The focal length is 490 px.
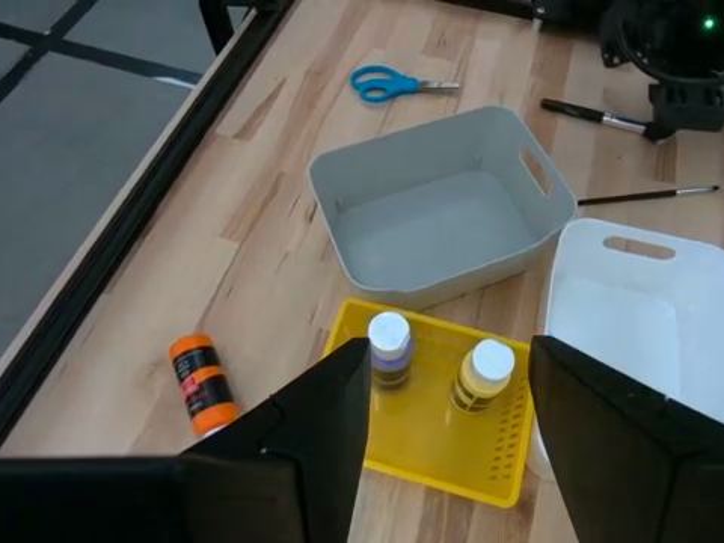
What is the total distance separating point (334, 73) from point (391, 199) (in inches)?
7.82

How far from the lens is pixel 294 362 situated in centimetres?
41.7

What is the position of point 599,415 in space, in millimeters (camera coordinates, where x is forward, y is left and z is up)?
(72, -37, -22)

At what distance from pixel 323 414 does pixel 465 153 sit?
44.1 cm

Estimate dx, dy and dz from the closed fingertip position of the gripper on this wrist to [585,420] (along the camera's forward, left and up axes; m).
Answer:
(-0.032, -0.015, -0.004)

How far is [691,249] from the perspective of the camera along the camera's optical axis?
35.6cm

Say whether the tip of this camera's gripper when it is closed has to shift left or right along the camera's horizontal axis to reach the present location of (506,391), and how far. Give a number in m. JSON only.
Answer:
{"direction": "right", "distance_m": 0.091}

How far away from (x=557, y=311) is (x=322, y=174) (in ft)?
0.783

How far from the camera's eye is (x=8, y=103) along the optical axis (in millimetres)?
1891

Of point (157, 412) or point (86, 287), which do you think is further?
point (86, 287)

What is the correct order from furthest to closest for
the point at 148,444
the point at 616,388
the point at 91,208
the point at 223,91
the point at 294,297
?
1. the point at 91,208
2. the point at 223,91
3. the point at 294,297
4. the point at 148,444
5. the point at 616,388

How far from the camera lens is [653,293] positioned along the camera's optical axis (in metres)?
0.415

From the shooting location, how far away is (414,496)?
36.0cm

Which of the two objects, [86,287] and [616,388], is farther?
[86,287]

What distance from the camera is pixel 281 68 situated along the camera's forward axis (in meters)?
0.590

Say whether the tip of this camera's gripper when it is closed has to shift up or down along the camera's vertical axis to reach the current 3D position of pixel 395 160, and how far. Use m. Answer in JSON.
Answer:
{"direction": "up", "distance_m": 0.122}

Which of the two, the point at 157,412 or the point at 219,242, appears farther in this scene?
the point at 219,242

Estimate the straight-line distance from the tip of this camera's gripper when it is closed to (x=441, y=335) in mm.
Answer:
269

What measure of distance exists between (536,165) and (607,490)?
0.430 meters

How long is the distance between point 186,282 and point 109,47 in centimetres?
197.3

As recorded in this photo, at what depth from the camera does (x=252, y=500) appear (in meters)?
0.045

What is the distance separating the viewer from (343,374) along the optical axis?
8.4 centimetres

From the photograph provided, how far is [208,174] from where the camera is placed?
519 millimetres

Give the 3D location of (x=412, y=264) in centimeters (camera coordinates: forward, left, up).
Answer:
(44.9, -4.7, 0.6)

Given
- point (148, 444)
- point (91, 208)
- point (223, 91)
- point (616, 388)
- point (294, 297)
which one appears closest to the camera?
point (616, 388)

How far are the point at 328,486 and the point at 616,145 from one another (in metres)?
0.546

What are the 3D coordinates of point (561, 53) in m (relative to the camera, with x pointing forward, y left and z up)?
(0.579, -0.246, 0.269)
